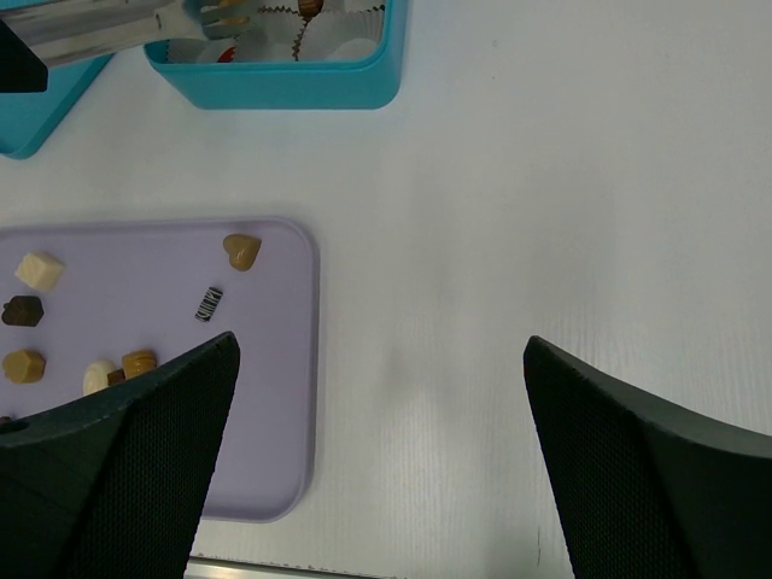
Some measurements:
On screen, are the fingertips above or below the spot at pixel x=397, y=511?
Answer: The fingertips appear above the spot at pixel x=397, y=511 in the image.
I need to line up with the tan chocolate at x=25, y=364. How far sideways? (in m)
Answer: Looks like 0.281 meters left.
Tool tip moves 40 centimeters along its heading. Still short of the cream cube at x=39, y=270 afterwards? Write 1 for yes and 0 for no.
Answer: 0
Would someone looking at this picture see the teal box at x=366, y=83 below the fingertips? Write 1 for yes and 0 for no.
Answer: 0.
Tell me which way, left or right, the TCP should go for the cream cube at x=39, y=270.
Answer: left
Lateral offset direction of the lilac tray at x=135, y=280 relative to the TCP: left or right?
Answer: Confirmed: left.
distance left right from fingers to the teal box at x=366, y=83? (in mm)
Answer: Estimate: 14 millimeters left.
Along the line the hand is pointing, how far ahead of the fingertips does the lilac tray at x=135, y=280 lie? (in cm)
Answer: Around 16.5 centimeters to go.
